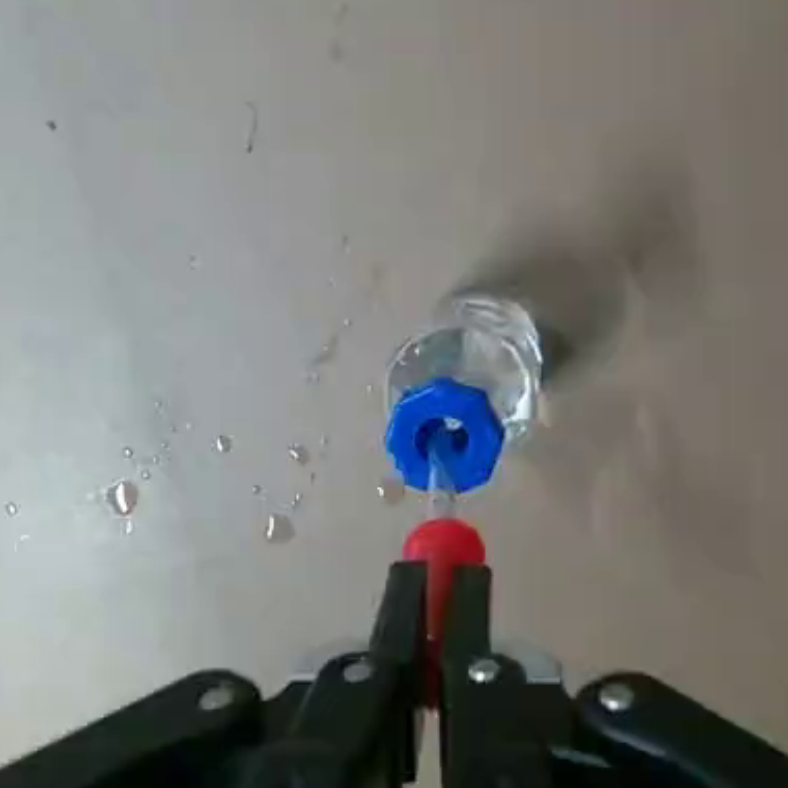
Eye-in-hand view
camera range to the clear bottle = 28.5 cm
